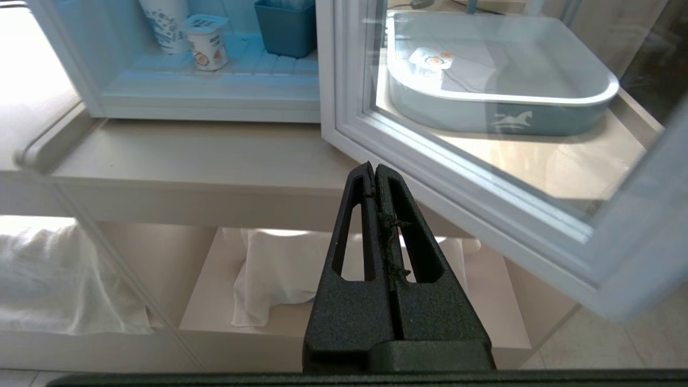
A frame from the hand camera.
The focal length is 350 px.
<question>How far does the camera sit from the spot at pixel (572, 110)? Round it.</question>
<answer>0.48 meters</answer>
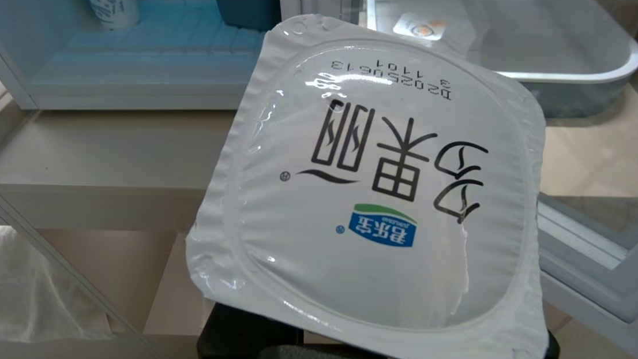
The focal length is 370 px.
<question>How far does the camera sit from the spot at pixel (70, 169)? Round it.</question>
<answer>0.42 meters</answer>
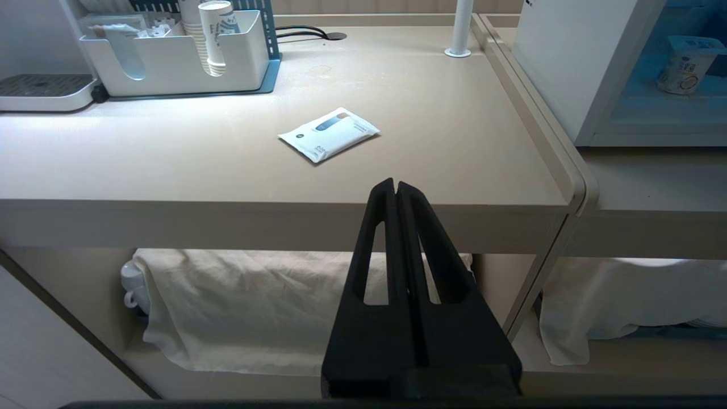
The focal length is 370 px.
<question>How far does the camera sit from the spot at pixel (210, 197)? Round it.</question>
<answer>0.47 meters</answer>
